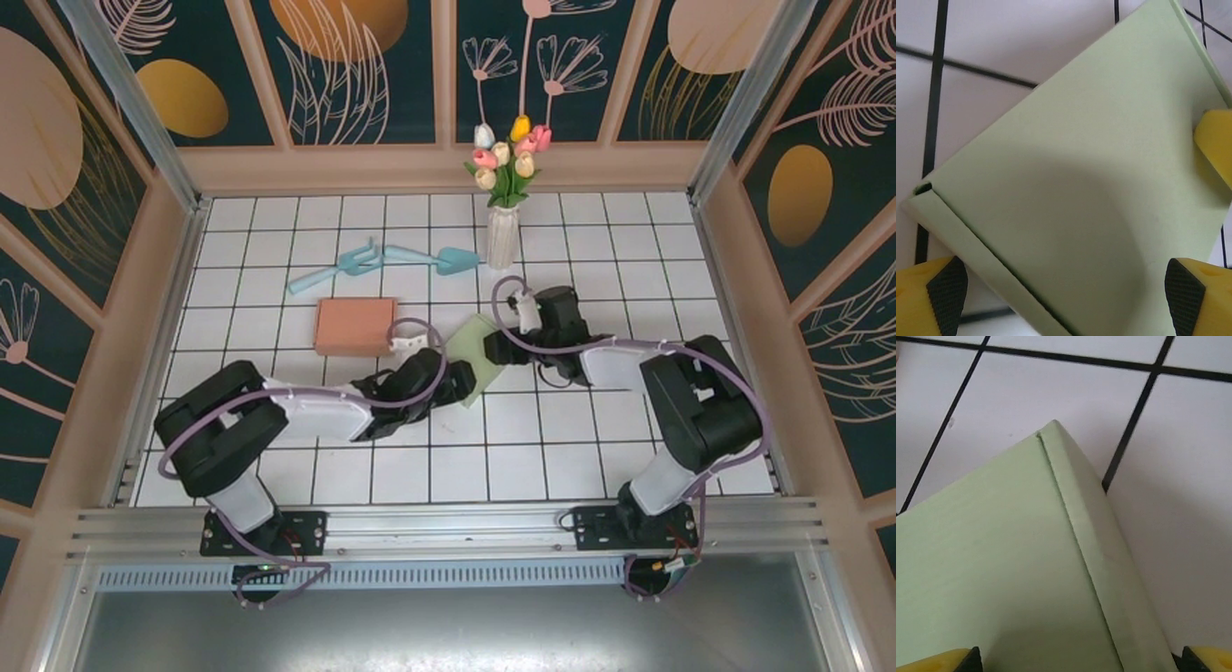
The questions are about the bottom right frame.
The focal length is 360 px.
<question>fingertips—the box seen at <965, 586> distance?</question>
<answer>Roughly 4 centimeters.</answer>
